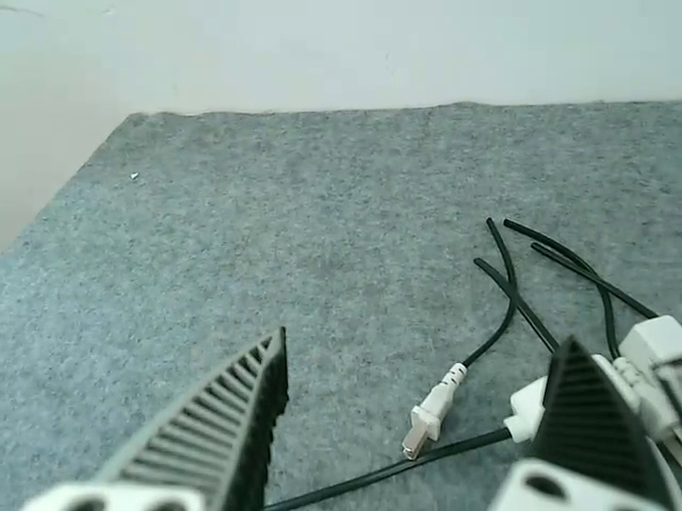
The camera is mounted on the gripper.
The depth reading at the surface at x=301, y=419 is 29.7 cm.
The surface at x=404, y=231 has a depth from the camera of 39.3 cm.
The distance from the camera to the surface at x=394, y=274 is 36.1 cm.
